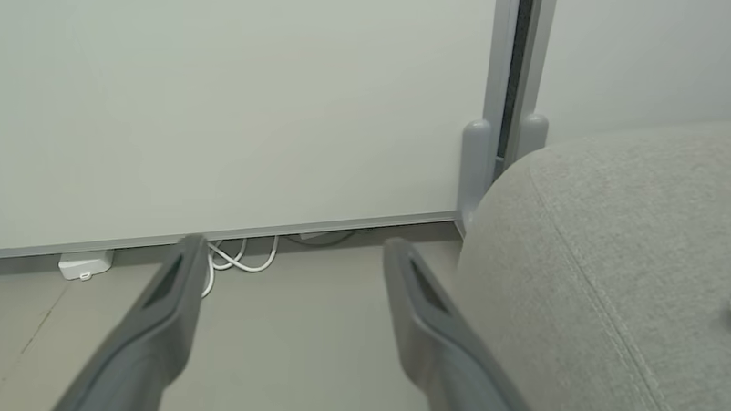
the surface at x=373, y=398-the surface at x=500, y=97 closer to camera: The surface at x=373, y=398.
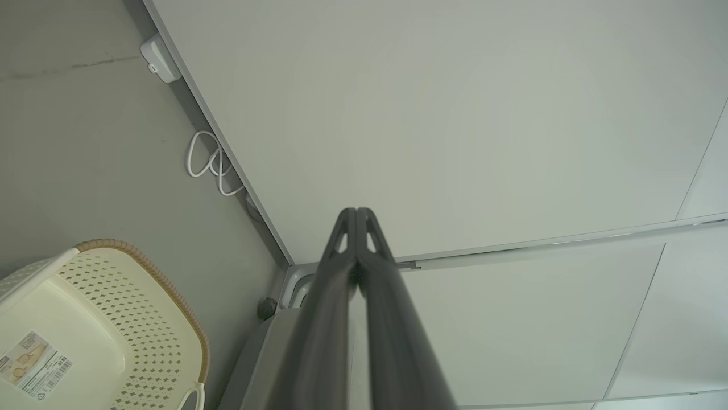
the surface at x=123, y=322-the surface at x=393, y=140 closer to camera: The surface at x=123, y=322.
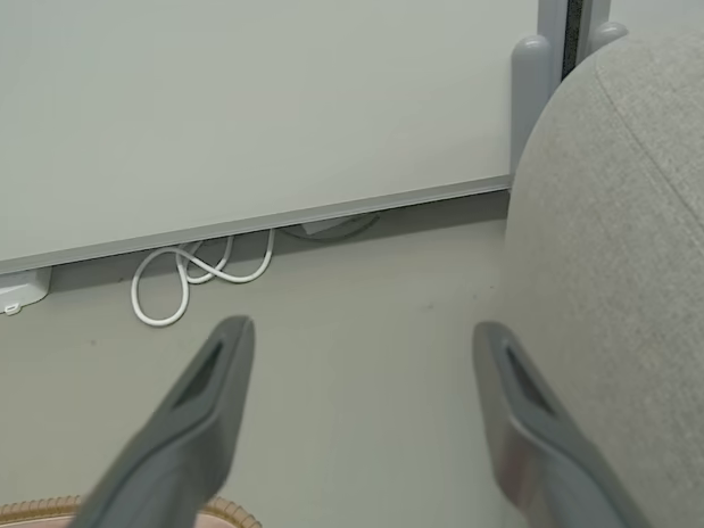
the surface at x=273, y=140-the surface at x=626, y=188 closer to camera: The surface at x=626, y=188.
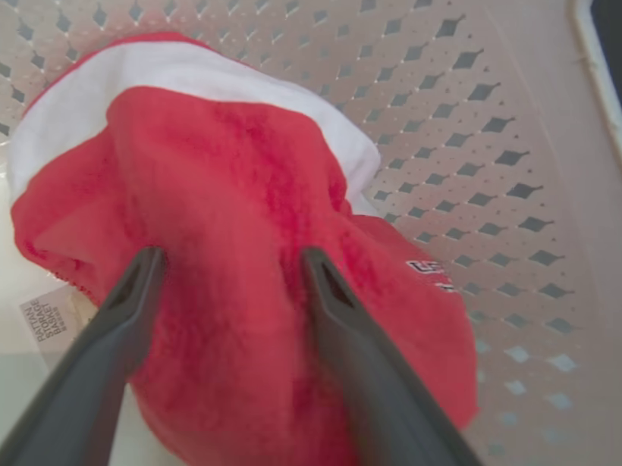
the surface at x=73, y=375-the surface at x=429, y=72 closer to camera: The surface at x=73, y=375.
